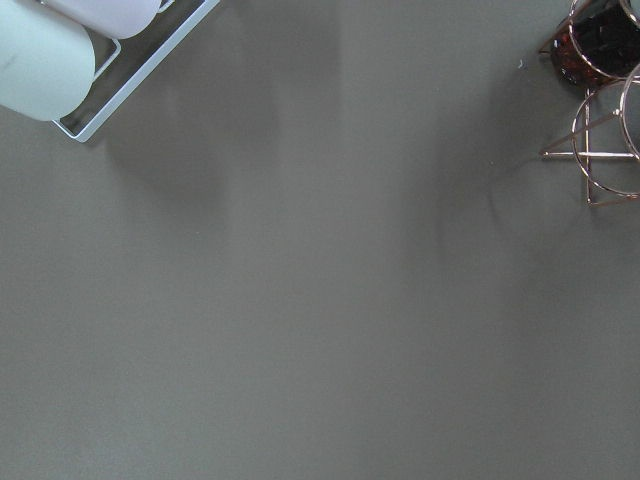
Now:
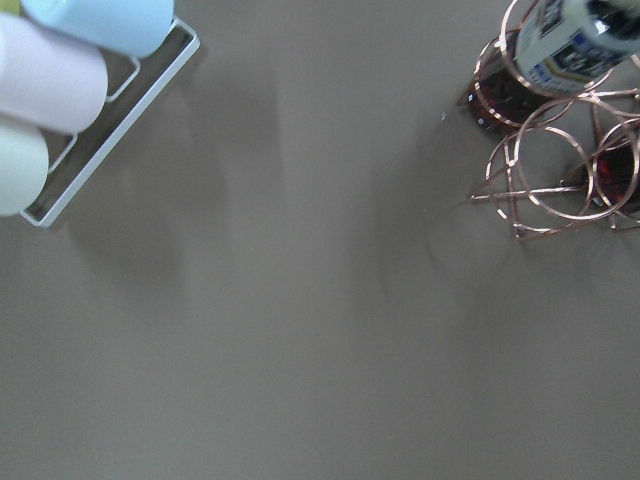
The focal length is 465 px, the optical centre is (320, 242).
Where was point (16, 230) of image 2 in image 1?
[49, 141]
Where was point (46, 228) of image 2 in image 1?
[82, 143]
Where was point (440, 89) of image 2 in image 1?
[521, 32]
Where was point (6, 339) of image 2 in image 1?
[33, 259]
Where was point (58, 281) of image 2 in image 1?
[92, 203]
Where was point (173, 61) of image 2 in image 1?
out of view
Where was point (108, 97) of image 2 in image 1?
[159, 8]
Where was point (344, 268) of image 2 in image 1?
[397, 218]
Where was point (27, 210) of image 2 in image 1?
[62, 122]
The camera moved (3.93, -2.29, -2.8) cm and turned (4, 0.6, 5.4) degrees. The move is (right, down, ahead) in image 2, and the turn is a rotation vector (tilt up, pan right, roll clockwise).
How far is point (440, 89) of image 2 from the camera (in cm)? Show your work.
Same point in image 1: (521, 32)
Lens distortion: small
Corrected for the turn = (521, 32) rotated by (-4, -0.6, -5.4) degrees = (491, 54)
Disparity in x = 491 - 440 = 51 px
Pixels from centre = 491 - 320 = 171 px
Depth = (focal length × move right - pixels from centre × move ahead) / disparity = (465 × 3.93 - 171 × (-2.8)) / 51 = (1827.45 - (-478.8)) / 51 = 2306.25 / 51 = 45.2 cm
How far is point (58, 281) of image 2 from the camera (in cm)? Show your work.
Same point in image 1: (92, 203)
Lens distortion: small
Corrected for the turn = (92, 203) rotated by (-4, -0.6, -5.4) degrees = (85, 257)
Disparity in x = 85 - 58 = 27 px
Pixels from centre = 85 - 320 = -235 px
Depth = (focal length × move right - pixels from centre × move ahead) / disparity = (465 × 3.93 - (-235) × (-2.8)) / 27 = (1827.45 - 658) / 27 = 1169.45 / 27 = 43.3 cm
